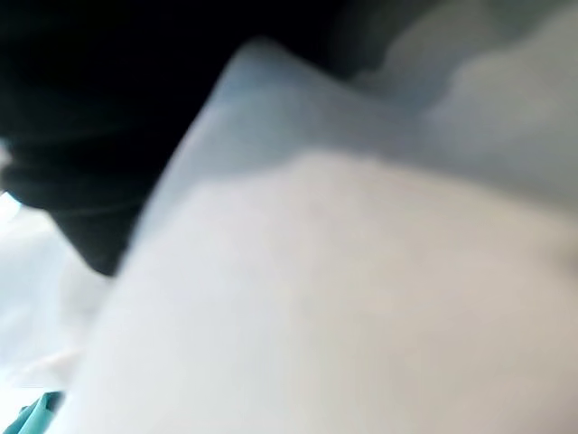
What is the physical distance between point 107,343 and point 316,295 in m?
0.101

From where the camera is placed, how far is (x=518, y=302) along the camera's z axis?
0.118m

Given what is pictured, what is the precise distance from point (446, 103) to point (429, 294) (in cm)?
10.4

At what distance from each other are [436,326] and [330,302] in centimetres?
4.8

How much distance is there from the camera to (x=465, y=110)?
5.78 inches

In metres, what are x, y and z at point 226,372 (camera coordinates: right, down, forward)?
(-0.025, 0.065, 0.123)

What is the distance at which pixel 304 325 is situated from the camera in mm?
128

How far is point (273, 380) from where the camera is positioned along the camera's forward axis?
120 mm

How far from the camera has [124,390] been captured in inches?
4.75

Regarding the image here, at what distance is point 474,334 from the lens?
0.119 metres

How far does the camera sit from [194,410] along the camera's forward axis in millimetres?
115

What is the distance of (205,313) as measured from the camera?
13.3 cm

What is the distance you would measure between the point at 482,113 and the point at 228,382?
185mm

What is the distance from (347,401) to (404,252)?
73mm

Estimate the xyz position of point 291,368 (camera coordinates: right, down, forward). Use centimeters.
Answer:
(0.4, 6.3, 12.2)

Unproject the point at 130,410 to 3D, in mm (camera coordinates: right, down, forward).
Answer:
(-65, 79, 116)

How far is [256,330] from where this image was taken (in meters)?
0.130
